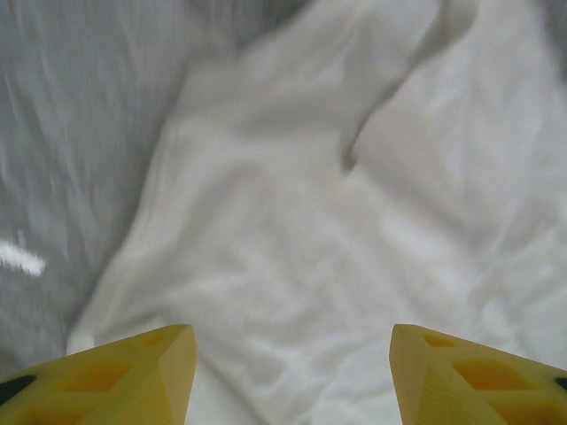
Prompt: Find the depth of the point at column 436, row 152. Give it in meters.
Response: About 0.245 meters.

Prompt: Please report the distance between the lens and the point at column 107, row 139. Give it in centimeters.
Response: About 17.3 centimeters.

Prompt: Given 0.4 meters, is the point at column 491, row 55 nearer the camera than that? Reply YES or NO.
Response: YES.

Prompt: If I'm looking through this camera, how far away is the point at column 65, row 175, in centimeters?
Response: About 17.1 centimeters.

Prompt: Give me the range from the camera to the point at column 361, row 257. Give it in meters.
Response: About 0.247 meters.

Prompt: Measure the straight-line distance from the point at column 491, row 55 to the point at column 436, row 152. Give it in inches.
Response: About 3.0 inches.

